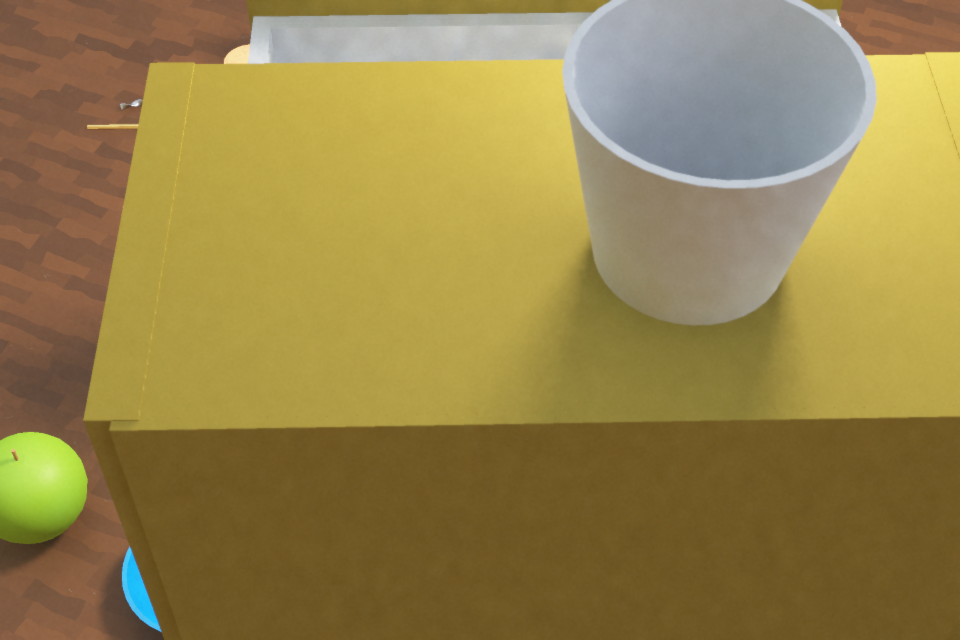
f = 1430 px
How much distance separates the camera from the cup at pixel column 709, row 123? I need it in mm. Format: JSON
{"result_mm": 478}
650 mm — is the point at column 180, row 602 closer than that to the camera? Format: JSON
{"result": true}
What's the depth of the point at column 254, row 468 in this frame? I need it in mm. Format: JSON
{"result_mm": 450}
Camera-to-point at column 193, row 394 range? I need it in mm. Format: JSON
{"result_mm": 441}
Is the point at column 15, row 343 at a shallower depth than the point at column 11, row 455? Format: JSON
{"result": false}
Tell me the distance from the camera to the point at column 753, row 415. I need it in mm. Format: JSON
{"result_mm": 436}
